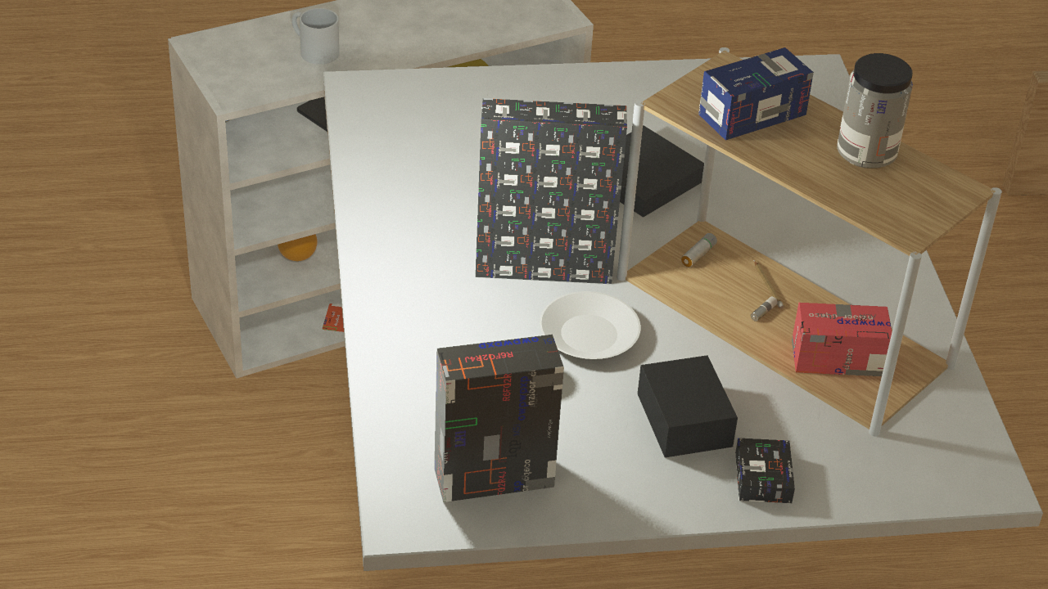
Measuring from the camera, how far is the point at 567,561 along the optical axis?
367.3 centimetres

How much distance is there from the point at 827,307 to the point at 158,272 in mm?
1993

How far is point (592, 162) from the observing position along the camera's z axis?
2700mm

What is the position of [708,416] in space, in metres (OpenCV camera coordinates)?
(0.248, 0.165, 2.562)

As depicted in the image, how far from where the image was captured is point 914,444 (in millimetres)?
2622

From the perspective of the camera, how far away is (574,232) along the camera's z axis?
2.785m

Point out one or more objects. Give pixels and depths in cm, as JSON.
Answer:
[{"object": "box", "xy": [549, 190], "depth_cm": 273.4}, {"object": "pencil", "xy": [769, 285], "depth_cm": 284.2}]

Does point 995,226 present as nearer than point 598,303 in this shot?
No

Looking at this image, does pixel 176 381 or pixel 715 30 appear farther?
pixel 715 30

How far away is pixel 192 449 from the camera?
3853mm

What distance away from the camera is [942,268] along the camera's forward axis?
14.413 ft

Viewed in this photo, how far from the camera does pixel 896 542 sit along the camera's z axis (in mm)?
3748

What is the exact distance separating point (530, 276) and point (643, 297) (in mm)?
171

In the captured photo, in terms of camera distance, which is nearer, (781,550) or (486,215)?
(486,215)

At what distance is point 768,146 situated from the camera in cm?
258.7

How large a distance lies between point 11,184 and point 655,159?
79.42 inches

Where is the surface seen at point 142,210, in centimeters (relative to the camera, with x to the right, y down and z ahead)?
(-88.6, -19.5, 442.1)

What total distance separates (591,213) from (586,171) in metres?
0.076
